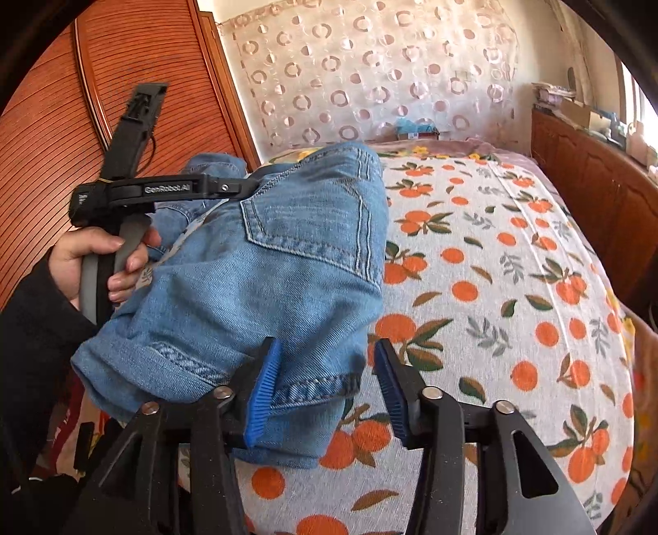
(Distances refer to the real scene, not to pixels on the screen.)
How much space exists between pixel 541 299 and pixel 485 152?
4.081 feet

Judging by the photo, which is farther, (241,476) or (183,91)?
(183,91)

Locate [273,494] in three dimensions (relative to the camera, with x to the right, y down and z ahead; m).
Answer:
(-0.029, 0.116, 0.104)

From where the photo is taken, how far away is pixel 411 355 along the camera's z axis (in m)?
0.149

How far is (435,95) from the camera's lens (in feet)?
4.595

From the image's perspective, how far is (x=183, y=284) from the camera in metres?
0.122

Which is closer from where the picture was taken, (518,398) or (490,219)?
(518,398)

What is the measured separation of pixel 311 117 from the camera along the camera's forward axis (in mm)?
1800

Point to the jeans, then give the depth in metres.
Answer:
[267, 255], 0.142 metres

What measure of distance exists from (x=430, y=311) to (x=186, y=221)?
373 millimetres

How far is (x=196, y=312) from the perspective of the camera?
0.119 m

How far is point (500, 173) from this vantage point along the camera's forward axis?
0.999 ft

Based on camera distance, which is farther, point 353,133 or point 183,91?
point 353,133

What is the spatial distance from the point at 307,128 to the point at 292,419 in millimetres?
2243

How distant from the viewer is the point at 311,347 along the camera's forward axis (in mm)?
115

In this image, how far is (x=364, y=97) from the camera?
1571 mm

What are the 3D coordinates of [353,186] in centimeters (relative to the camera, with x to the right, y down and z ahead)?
(1.9, -7.0, 17.6)

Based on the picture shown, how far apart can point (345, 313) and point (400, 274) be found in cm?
9.0
